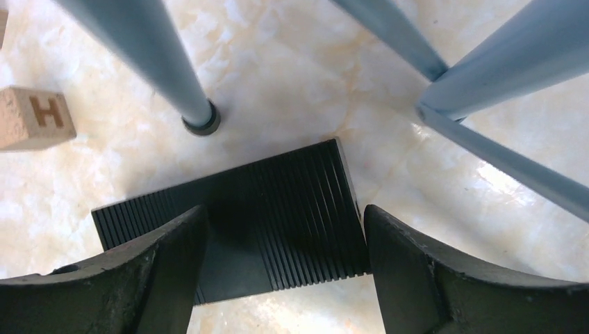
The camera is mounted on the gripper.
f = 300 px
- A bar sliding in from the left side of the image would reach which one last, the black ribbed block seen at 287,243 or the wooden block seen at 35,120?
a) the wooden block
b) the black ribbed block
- b
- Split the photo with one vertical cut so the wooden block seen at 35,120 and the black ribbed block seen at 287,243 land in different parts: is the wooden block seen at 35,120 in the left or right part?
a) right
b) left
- b
